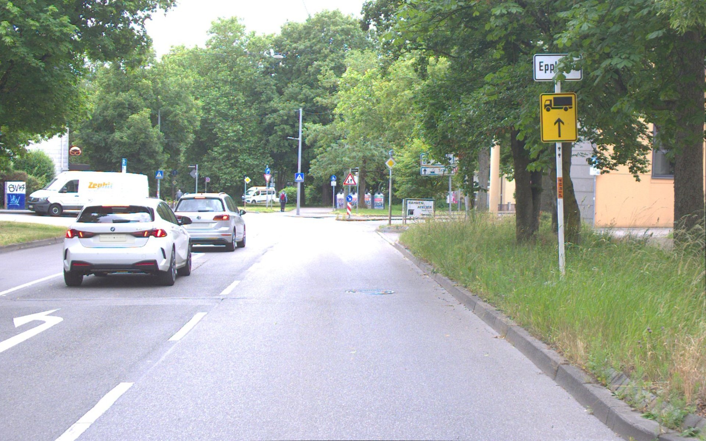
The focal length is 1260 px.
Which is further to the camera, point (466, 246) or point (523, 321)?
point (466, 246)

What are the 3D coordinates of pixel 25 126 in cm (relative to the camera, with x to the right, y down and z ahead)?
(-1061, -290, 4107)

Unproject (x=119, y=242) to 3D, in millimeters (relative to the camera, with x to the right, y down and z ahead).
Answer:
(-3685, 421, 20071)

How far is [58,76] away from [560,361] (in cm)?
2919

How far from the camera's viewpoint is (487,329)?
48.0ft

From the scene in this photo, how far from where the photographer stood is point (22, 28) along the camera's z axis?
35.1 m

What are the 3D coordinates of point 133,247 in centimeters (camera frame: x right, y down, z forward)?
(-344, 49, 1996)

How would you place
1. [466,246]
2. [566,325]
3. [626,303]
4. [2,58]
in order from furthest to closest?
[2,58] → [466,246] → [566,325] → [626,303]

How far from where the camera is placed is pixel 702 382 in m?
7.92

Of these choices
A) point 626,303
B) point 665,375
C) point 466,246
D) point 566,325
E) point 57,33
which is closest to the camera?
point 665,375

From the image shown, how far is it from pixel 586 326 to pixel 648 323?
1006 mm

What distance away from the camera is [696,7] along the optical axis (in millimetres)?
12624

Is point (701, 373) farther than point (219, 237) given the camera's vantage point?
No

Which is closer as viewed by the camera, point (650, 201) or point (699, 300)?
point (699, 300)

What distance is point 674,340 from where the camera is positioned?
8886 mm

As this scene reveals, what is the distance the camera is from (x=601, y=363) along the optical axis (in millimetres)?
9524

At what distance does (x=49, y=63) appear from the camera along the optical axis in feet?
116

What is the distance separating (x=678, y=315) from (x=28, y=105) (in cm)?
3510

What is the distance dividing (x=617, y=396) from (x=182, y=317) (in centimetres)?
789

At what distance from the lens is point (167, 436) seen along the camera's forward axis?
8061 mm

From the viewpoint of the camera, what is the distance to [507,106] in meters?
23.9

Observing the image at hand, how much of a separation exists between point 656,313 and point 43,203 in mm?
61605

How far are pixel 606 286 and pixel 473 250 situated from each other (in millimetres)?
11344
